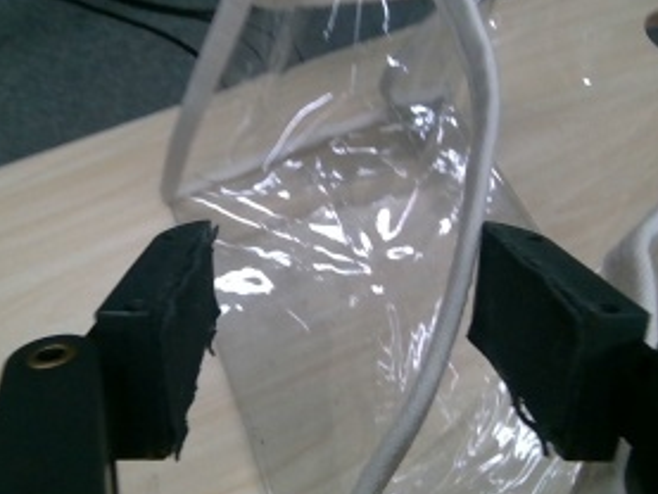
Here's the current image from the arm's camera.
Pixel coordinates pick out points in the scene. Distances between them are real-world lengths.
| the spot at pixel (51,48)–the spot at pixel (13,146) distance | 285 millimeters |
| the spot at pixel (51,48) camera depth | 1197 millimeters |
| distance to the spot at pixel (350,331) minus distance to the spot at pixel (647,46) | -92 millimeters |
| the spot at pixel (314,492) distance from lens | 249 millimeters |
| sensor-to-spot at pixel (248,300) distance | 291 millimeters |
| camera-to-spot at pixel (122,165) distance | 326 millimeters |
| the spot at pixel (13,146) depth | 1080 millimeters |
